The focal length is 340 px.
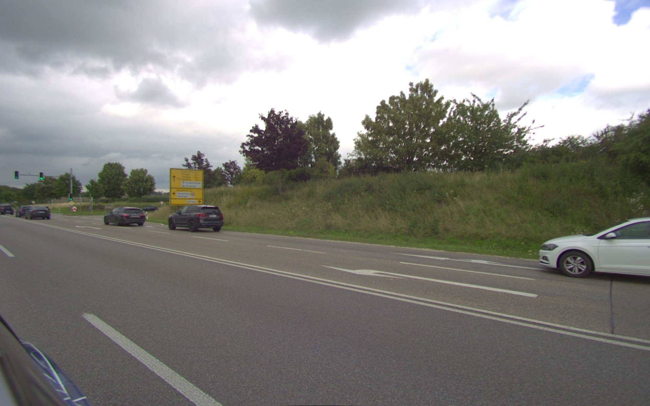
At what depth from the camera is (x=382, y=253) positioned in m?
11.8

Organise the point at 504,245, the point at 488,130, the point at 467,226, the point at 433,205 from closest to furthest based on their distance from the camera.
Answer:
the point at 504,245, the point at 467,226, the point at 433,205, the point at 488,130

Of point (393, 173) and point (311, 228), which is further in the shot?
point (393, 173)

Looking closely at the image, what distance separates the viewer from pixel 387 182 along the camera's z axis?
2301 cm

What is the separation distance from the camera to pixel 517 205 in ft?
53.1

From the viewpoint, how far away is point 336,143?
41502mm

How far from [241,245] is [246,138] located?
1792cm

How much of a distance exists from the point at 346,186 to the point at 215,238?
36.0 feet

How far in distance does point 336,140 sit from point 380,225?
2394 centimetres

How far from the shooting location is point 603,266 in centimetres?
751

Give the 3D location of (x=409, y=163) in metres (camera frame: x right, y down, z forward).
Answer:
(7.70, -3.20, 29.22)

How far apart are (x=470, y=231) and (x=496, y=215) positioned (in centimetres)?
173

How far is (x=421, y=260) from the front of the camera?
10.4 metres

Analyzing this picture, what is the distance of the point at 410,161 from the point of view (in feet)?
94.5

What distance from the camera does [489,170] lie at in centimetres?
2290

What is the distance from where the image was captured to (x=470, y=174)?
21809 mm

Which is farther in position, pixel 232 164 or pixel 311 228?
pixel 232 164

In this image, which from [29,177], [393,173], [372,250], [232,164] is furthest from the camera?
[232,164]

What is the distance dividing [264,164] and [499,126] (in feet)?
60.6

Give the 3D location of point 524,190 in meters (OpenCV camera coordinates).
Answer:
(10.12, -0.54, 16.71)

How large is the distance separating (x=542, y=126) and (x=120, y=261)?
26010mm

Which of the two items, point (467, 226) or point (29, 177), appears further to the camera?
point (29, 177)

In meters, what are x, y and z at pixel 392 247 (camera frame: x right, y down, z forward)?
(2.98, 1.83, 13.94)
